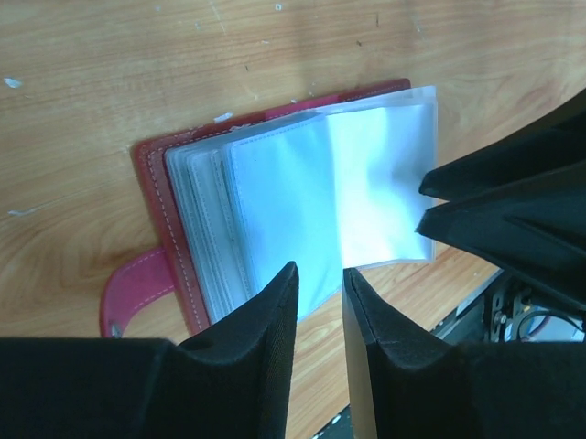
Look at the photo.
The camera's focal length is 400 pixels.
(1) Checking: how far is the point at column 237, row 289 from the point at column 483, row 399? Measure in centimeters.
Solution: About 15.1 cm apart.
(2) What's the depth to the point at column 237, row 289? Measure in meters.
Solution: Its depth is about 0.175 m.
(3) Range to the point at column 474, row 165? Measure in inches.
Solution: About 7.3 in.
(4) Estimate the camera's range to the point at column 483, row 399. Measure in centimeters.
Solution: The depth is 3.0 cm.
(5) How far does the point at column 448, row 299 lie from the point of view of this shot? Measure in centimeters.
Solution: Maybe 33.5 cm.
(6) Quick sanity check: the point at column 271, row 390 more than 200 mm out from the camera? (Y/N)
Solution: N
